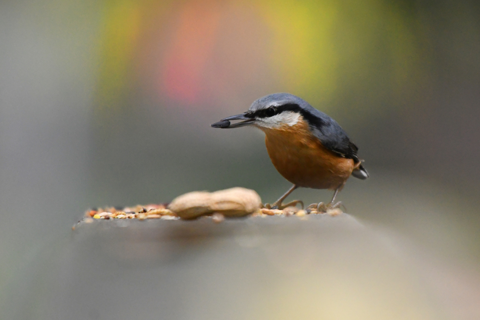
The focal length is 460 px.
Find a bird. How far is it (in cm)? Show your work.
Location: (303, 146)
Edges: (252, 104), (344, 182)
Span in the image = sqrt((344 - 252)**2 + (182 - 104)**2) = 121 px
Physical span ~ 5.8 cm
Depth = focal length * physical span / span in the image = 460 * 5.8 / 121 = 22.0 cm
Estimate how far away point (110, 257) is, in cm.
15.7
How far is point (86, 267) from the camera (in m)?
0.161
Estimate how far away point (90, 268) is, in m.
0.160
